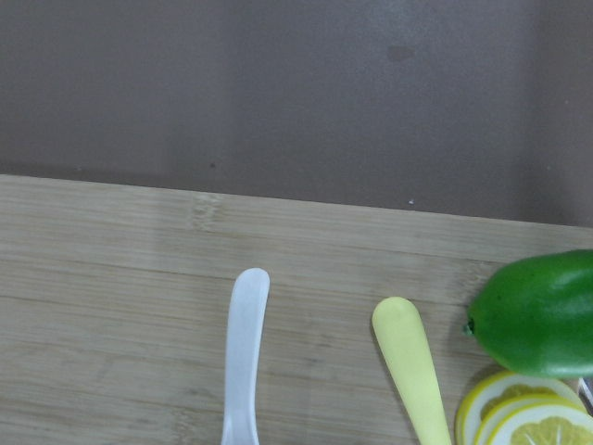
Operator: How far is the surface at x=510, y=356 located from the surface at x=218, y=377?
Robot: 0.133 meters
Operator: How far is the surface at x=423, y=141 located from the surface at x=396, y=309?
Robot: 0.086 meters
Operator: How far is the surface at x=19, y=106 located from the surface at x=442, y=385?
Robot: 0.267 meters
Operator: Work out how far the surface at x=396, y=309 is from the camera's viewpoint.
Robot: 0.197 meters
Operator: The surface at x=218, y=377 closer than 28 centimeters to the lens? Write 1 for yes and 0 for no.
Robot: 1
